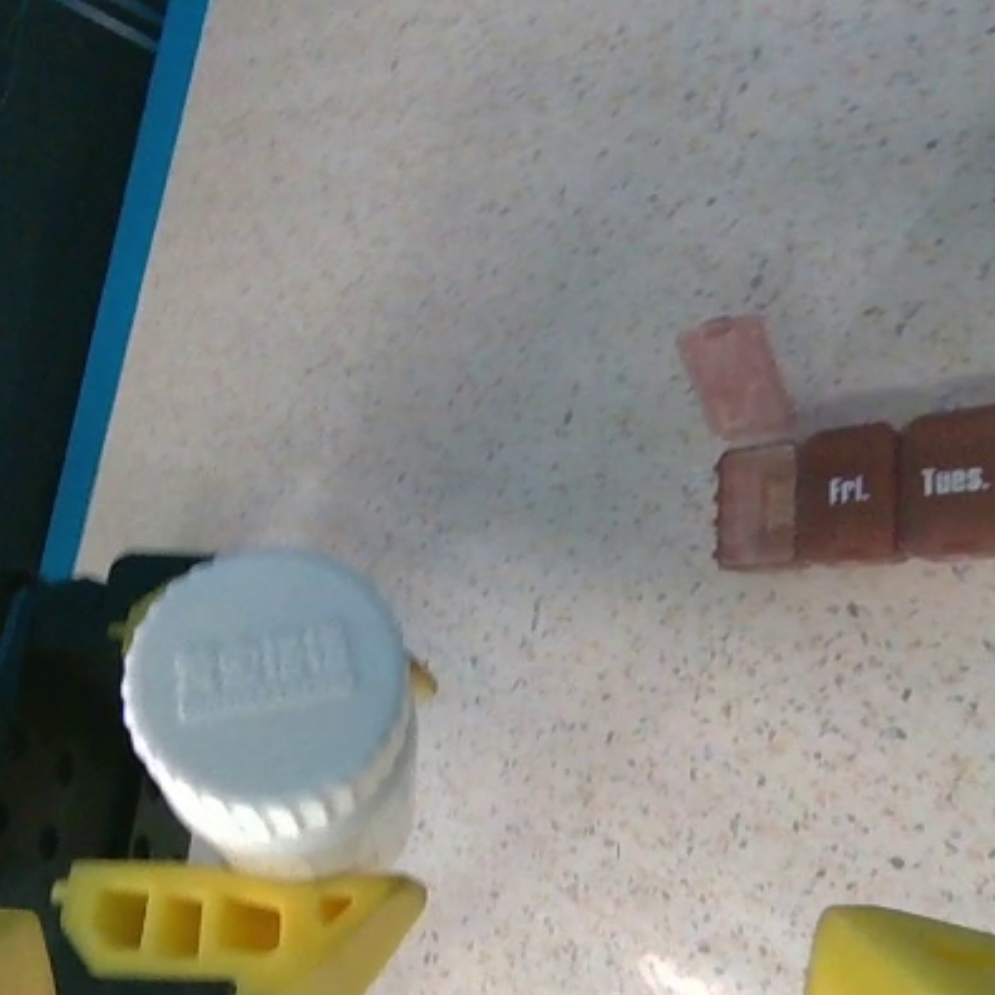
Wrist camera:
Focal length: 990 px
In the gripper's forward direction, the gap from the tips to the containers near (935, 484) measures 0.18 m.
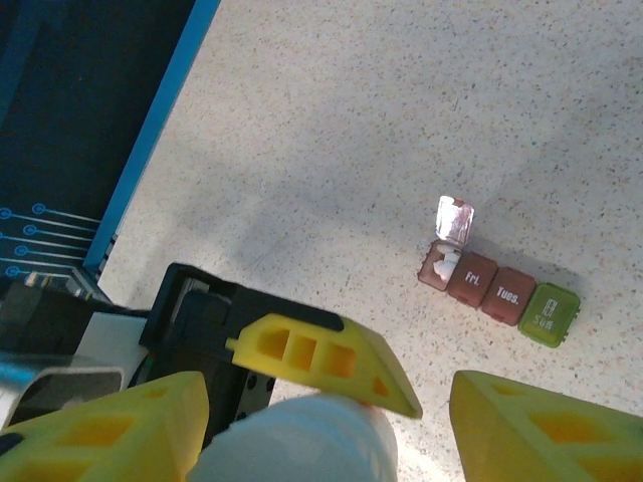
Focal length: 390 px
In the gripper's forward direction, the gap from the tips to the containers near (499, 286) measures 0.18 m.
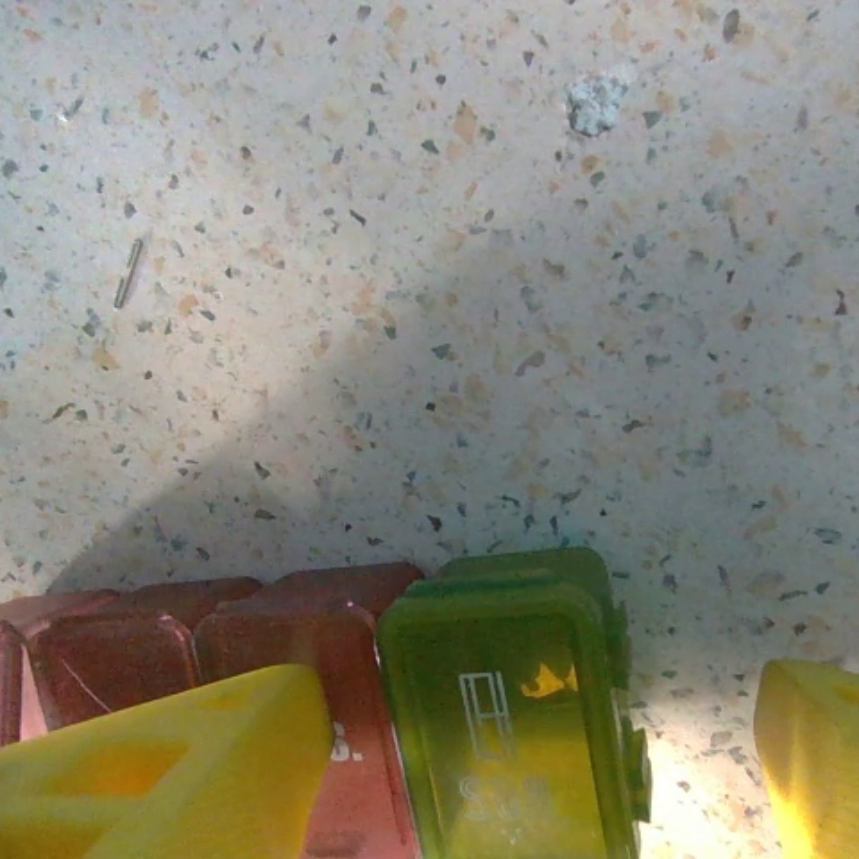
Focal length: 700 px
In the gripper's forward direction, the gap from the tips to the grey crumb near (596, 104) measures 0.04 m.
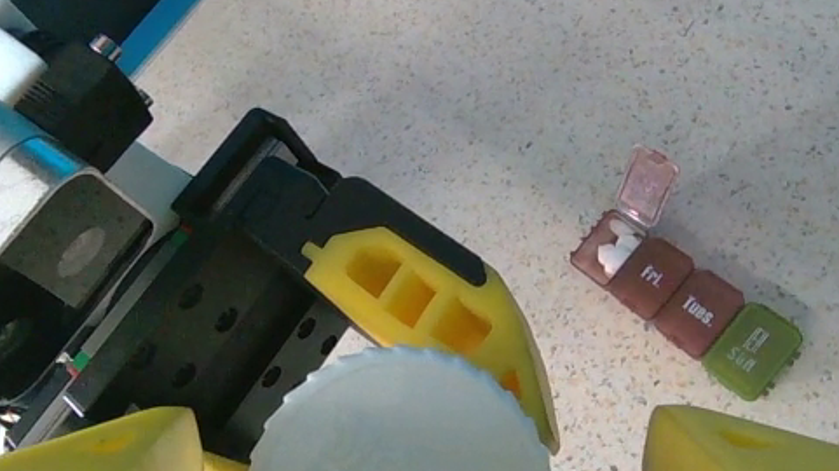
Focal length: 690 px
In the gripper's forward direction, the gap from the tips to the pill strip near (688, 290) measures 0.21 m.
